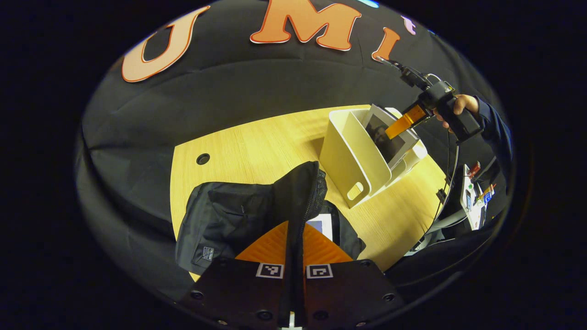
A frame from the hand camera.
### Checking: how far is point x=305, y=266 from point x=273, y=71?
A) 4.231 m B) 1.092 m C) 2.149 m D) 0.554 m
D) 0.554 m

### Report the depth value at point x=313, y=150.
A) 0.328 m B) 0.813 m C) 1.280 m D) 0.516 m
D) 0.516 m

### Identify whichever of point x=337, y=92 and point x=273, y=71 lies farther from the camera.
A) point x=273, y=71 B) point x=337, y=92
B) point x=337, y=92

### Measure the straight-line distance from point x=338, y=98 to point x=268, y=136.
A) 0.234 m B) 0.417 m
B) 0.417 m

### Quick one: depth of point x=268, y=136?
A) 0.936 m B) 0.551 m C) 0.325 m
B) 0.551 m

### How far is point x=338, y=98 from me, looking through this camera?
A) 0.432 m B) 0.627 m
B) 0.627 m

